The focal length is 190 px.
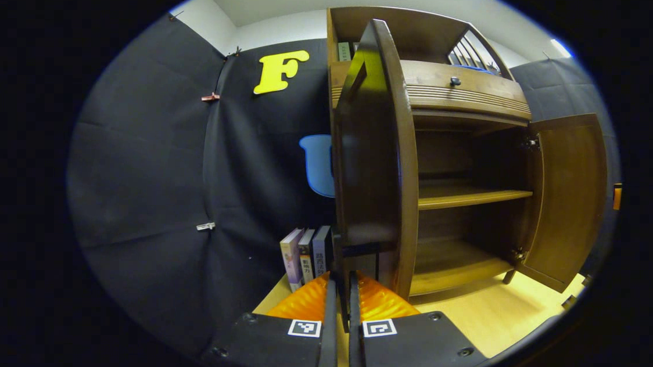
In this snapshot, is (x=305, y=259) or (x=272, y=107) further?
(x=272, y=107)

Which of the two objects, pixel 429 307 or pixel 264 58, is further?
pixel 264 58

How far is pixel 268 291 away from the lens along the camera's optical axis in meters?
0.891

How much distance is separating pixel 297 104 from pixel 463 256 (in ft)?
3.390

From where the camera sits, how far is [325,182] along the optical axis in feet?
2.741

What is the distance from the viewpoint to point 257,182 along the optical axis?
0.850 metres

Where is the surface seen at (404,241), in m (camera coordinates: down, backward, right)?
(0.042, -0.105, 0.049)

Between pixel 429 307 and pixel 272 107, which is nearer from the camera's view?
pixel 429 307

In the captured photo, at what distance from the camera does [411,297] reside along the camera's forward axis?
1.502 ft

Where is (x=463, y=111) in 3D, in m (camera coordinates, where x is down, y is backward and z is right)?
(-0.192, -0.311, 0.311)

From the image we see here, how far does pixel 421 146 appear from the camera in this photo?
2.196 ft

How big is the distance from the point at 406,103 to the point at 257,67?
3.567ft

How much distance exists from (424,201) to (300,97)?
0.762 meters

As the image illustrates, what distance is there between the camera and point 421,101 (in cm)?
32.5

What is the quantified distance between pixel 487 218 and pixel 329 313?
816mm

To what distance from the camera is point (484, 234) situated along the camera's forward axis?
54.4 cm

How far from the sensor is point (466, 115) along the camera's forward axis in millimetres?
312
